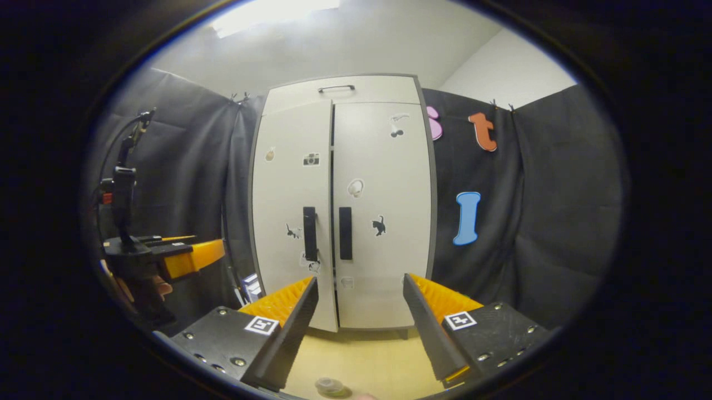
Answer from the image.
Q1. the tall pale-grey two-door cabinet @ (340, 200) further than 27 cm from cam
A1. Yes.

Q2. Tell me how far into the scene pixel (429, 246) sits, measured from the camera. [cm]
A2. 42.0 cm.

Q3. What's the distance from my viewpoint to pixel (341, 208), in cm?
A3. 43.1 cm.

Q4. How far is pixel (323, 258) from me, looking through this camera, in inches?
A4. 16.3 in.

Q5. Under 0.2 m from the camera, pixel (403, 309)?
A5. No.

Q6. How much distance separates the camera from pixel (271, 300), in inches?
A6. 3.8 in.

